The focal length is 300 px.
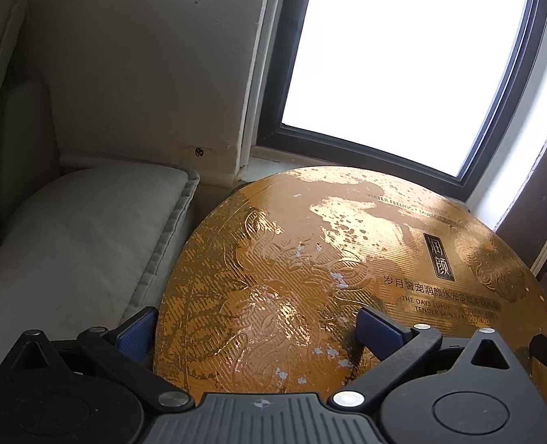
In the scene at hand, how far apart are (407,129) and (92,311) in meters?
0.602

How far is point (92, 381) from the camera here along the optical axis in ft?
0.187

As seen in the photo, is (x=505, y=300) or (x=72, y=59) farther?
(x=72, y=59)

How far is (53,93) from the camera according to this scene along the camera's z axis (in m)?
0.396

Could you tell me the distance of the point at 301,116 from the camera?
1.805 ft

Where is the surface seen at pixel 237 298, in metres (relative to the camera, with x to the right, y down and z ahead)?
(-0.017, 0.036, 0.137)

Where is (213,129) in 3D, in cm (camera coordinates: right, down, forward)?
(-9.2, -14.5, 44.8)

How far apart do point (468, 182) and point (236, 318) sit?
2.120 feet

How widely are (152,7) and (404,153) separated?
533 millimetres

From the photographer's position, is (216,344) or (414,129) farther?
(414,129)

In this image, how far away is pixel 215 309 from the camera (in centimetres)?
13.1

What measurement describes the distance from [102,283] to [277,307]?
222 millimetres

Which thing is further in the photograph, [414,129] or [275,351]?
[414,129]

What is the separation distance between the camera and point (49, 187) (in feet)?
1.306

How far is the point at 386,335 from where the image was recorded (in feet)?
0.357

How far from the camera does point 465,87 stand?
468mm

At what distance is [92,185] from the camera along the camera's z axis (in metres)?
0.375

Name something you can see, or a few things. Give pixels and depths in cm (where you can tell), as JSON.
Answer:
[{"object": "large round gold gift box", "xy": [320, 259]}, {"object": "pale cushioned sofa", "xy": [78, 239], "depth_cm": 29.6}]
